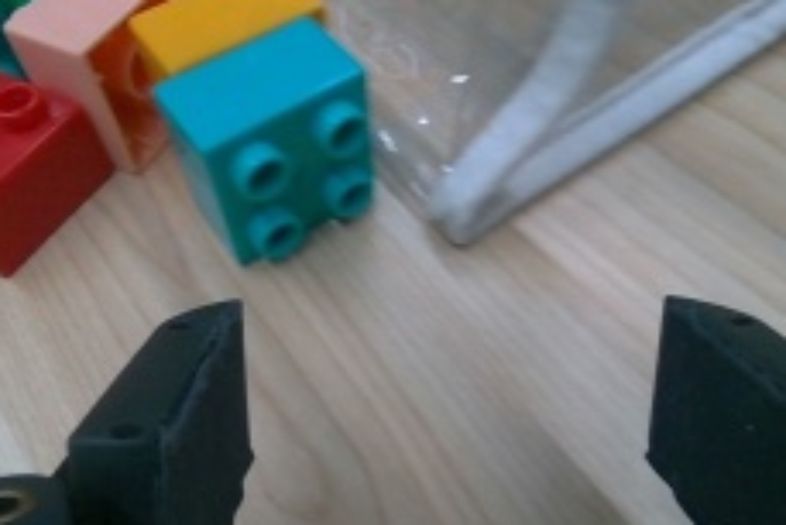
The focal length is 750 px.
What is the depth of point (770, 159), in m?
0.154
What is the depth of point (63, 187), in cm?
14.7
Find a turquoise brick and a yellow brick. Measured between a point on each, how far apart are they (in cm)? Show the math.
Turquoise brick: at (262, 108), depth: about 12.2 cm
Yellow brick: at (238, 8), depth: about 13.7 cm
Gap in the image plane: about 2.3 cm
Depth gap = 13.7 - 12.2 = 1.5 cm
Straight-line distance = sqrt(gap in the image plane^2 + depth gap^2) = sqrt(2.3^2 + 1.5^2) = 2.7 cm
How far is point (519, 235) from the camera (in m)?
0.146
